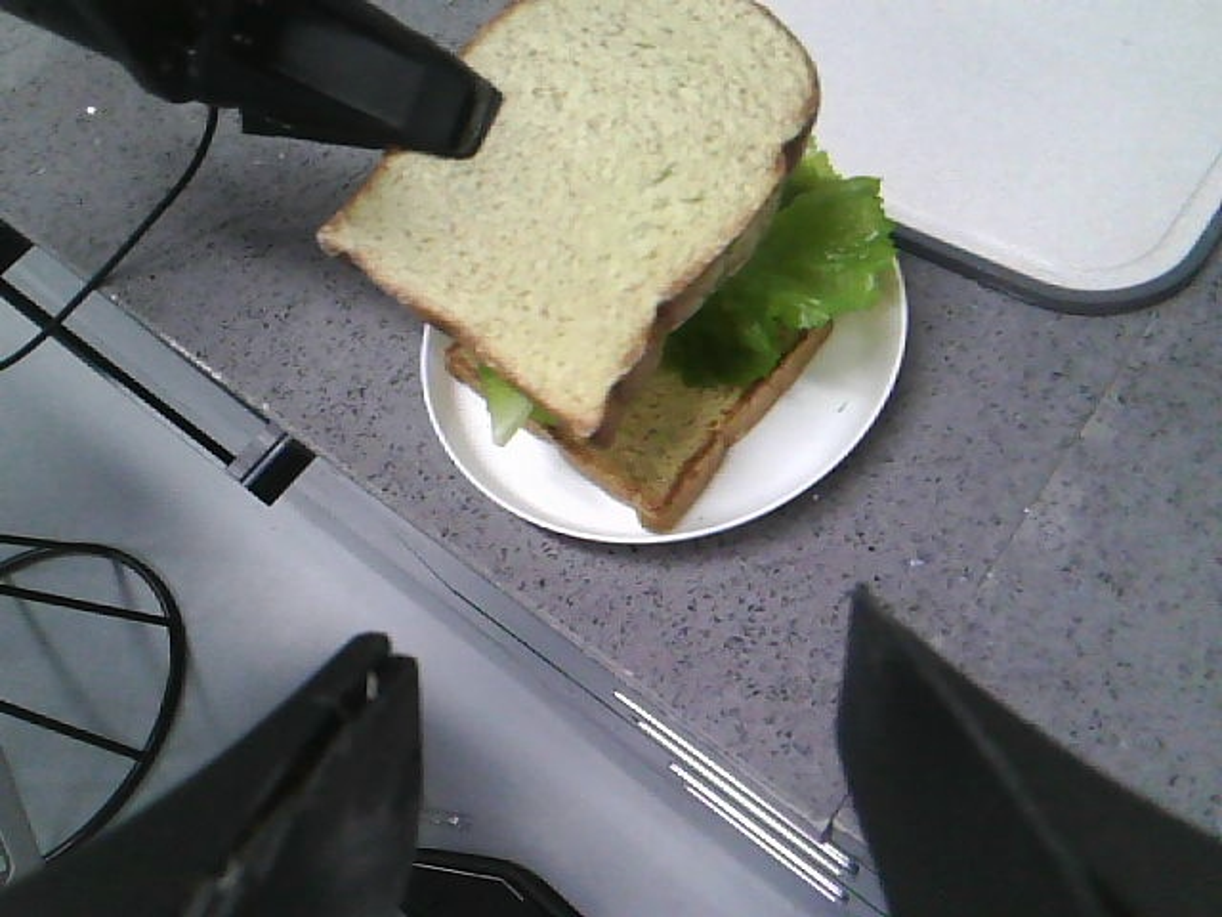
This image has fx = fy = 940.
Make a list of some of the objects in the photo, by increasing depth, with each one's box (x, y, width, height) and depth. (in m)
- green lettuce leaf: [479, 365, 77, 80]; 0.313 m
- green lettuce leaf: [664, 151, 231, 235]; 0.329 m
- white plate: [422, 267, 485, 277]; 0.340 m
- white tray: [766, 0, 456, 311]; 0.372 m

